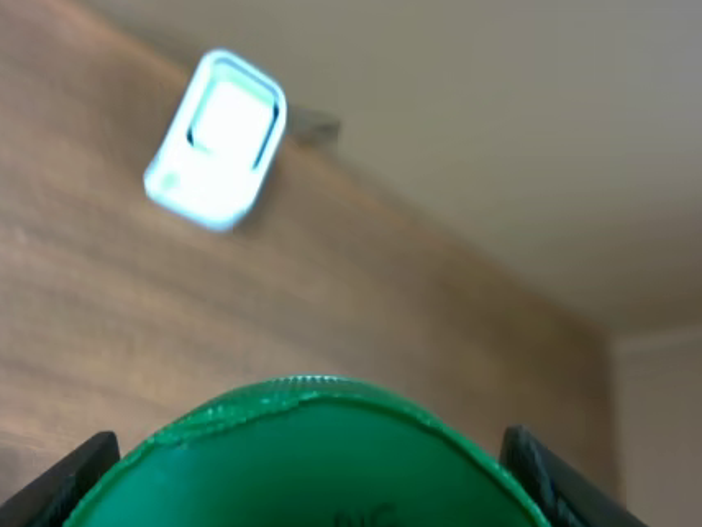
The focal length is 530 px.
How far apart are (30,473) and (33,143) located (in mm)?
259

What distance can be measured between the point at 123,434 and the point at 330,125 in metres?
0.39

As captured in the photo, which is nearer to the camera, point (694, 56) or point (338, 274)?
point (694, 56)

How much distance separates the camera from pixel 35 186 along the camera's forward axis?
0.41m

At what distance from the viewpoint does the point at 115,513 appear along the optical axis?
6.3cm

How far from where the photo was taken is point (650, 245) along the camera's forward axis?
725 millimetres

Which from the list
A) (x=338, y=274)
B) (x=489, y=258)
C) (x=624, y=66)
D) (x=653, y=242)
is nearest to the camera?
(x=624, y=66)

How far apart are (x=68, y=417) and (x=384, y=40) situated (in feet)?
1.38

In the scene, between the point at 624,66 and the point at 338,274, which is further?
the point at 338,274

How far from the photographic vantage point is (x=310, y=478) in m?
0.07

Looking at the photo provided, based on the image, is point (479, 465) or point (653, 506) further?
point (653, 506)

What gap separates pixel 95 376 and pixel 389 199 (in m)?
0.42

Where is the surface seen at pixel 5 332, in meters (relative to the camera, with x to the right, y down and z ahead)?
(-0.252, 0.050, 0.367)

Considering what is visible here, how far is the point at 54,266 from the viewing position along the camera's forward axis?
40.3 cm

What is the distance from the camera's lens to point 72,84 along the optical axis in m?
0.46

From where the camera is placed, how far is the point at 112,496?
0.209 feet

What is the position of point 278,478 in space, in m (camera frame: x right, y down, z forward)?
(-0.009, 0.027, 0.065)

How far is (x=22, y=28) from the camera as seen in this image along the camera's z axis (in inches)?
17.47

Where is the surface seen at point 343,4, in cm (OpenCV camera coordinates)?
(-0.7, -22.9, 47.3)

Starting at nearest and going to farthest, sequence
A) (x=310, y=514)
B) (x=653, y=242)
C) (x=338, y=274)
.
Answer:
(x=310, y=514) < (x=338, y=274) < (x=653, y=242)

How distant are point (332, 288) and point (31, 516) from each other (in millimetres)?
520

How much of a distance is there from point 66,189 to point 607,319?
2.755 feet

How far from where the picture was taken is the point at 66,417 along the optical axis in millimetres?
377
